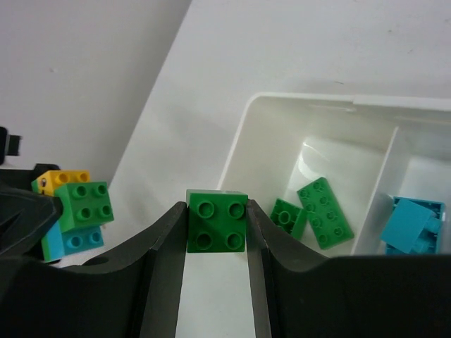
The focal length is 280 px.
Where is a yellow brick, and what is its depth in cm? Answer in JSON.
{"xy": [52, 179], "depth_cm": 20.3}
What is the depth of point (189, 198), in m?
0.141
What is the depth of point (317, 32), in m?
0.332
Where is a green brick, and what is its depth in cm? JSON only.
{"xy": [326, 217], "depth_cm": 26.1}
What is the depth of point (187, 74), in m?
0.501
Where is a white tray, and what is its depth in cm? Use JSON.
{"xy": [379, 148], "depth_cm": 25.1}
